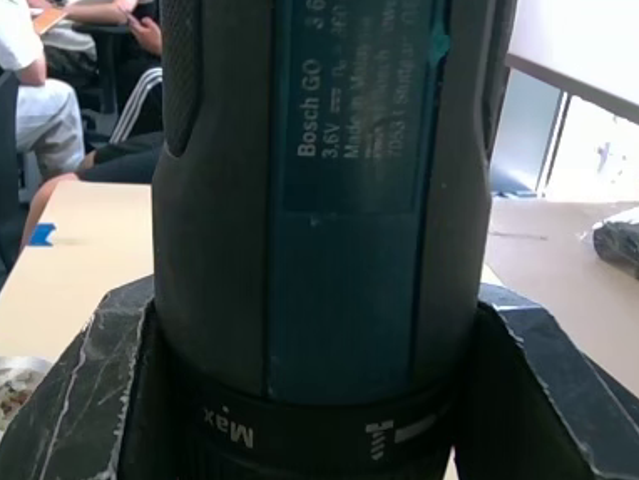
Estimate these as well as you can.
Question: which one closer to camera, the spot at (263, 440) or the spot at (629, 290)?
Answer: the spot at (263, 440)

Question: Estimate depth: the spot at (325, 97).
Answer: about 5.9 centimetres

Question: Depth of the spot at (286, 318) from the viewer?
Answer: about 6.6 centimetres

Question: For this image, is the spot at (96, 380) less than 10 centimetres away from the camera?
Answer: yes

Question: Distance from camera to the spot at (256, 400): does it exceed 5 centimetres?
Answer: yes

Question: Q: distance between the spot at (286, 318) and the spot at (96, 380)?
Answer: about 2.0 centimetres

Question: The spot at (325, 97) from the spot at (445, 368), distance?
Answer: about 3.4 centimetres

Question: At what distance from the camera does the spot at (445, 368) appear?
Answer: about 7.5 centimetres

